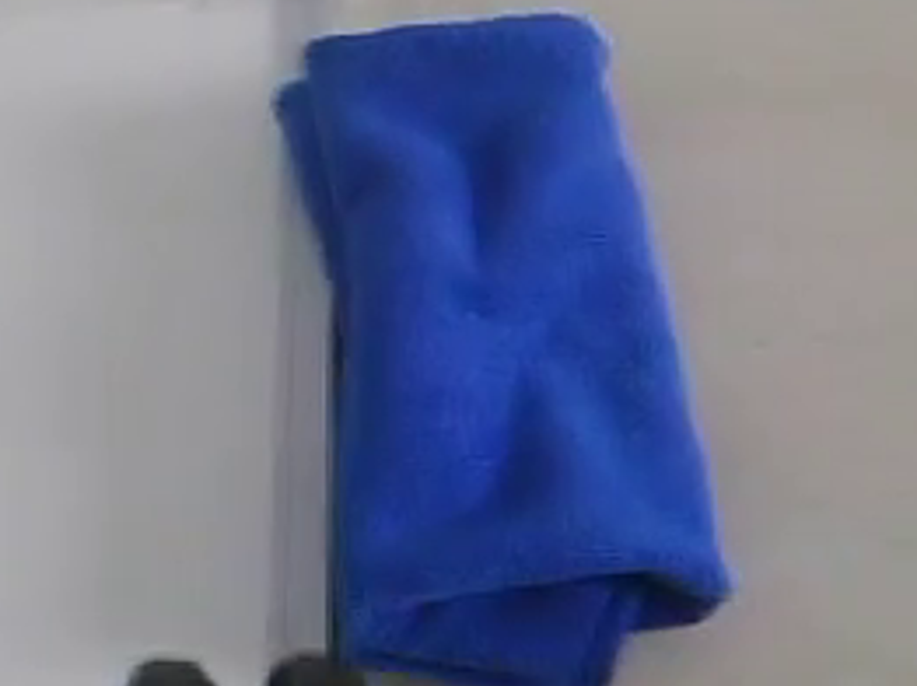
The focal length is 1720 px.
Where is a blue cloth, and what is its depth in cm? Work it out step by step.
Location: (523, 498)
Endpoints: (341, 380), (672, 343)
Apparent span = √((672 - 341)² + (380 - 343)²) = 333 px
Real span ≈ 7.3 cm
Distance from the camera = focal length · real span / apparent span = 1720 · 7.3 / 333 = 37.7 cm
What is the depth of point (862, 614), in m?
0.373
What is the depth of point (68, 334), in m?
0.441
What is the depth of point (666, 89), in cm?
43.8
